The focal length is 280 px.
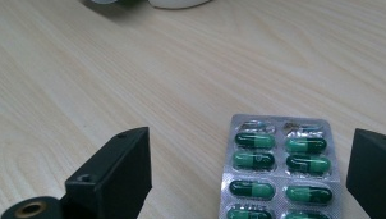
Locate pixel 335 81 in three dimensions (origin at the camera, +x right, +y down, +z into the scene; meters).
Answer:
(0.090, -0.018, 0.167)

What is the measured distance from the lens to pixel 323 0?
0.212 metres

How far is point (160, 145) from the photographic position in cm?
16.2

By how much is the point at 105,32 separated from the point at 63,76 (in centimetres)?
4.8

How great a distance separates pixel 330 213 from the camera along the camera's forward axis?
4.63 inches

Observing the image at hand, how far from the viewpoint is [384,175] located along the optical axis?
0.242 ft

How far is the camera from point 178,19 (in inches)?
8.82

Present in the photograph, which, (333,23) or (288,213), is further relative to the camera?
(333,23)

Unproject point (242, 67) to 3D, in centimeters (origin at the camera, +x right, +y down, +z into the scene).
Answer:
(3.3, -2.8, 18.6)

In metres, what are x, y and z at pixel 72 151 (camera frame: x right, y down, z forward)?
(-0.070, 0.025, 0.170)

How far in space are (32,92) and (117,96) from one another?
6.2cm

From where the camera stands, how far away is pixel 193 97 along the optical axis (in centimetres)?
17.7

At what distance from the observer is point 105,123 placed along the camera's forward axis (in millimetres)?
178

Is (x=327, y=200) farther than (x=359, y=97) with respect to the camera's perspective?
No

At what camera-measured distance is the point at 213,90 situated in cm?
17.8

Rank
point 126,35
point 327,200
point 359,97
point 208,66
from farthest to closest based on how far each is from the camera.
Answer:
point 126,35 > point 208,66 > point 359,97 > point 327,200

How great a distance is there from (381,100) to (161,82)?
137mm

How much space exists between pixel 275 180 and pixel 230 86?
0.233 feet

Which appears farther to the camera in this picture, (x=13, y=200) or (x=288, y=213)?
(x=13, y=200)

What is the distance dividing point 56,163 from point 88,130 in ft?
0.084

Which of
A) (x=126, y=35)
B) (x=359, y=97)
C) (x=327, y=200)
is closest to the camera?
(x=327, y=200)

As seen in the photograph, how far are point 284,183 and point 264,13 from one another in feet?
0.460

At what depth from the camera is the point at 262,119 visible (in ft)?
0.512
